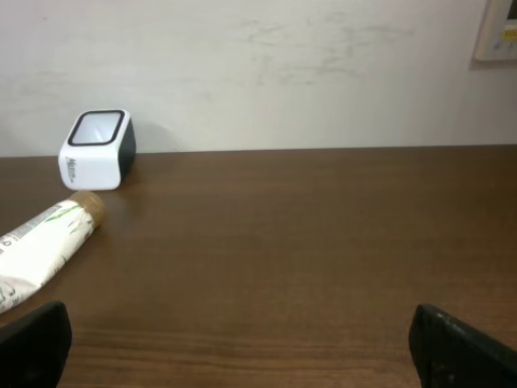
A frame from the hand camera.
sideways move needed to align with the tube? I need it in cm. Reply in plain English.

Centering the tool tip on the tube calls for a sideways translation of 21.8 cm left.

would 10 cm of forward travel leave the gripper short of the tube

Yes.

